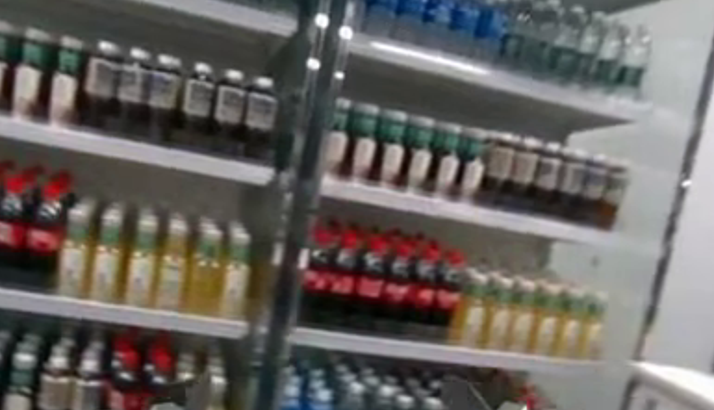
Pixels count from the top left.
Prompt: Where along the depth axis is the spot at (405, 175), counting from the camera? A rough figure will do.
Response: 152 centimetres

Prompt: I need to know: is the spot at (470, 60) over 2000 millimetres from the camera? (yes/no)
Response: no

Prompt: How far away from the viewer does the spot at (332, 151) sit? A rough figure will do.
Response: 144 centimetres

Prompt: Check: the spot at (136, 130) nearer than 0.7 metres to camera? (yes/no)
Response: no

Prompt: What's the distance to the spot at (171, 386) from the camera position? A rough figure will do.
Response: 131 centimetres

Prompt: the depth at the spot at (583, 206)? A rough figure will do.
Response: 168 centimetres

